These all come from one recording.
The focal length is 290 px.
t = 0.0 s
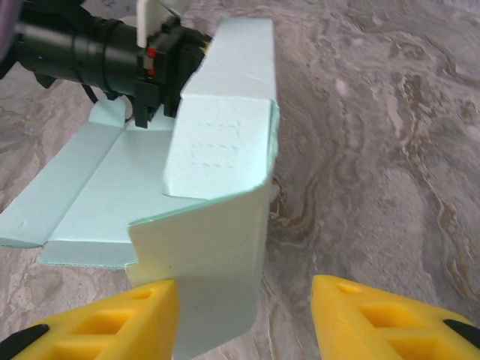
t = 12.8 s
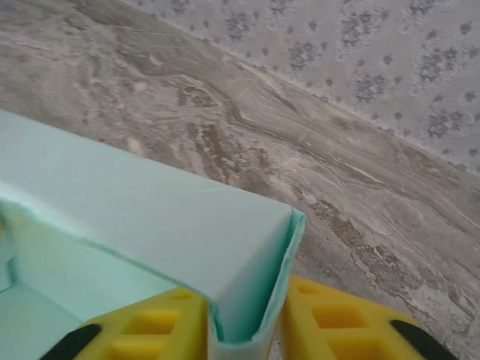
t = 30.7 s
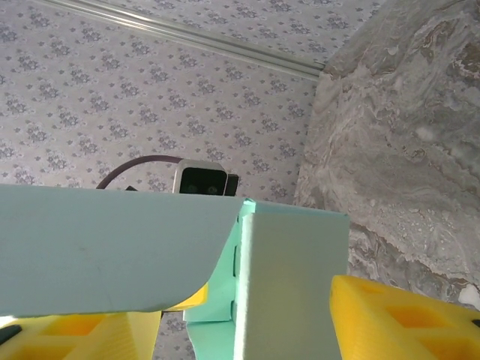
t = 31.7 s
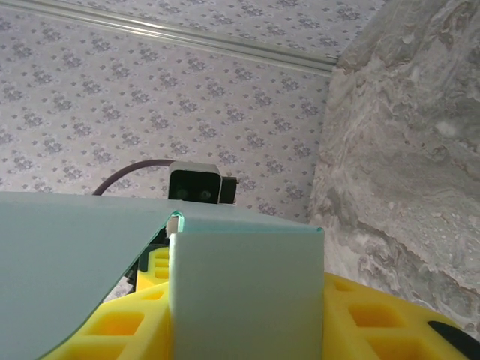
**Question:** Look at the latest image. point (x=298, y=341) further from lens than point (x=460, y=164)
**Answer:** No

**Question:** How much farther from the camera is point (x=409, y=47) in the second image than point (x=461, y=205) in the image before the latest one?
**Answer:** 116 mm

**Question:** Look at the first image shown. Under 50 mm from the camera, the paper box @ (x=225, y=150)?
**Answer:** No

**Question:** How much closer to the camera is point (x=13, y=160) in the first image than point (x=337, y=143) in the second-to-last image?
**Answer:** 204 mm

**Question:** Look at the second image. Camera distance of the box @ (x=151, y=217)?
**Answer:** 84 mm

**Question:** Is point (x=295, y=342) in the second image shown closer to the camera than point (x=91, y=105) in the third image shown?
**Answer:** Yes

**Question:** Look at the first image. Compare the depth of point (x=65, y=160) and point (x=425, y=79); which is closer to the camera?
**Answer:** Point (x=65, y=160)

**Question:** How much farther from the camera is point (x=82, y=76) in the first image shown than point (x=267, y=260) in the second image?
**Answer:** 159 mm

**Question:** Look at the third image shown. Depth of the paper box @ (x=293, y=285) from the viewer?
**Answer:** 98 mm

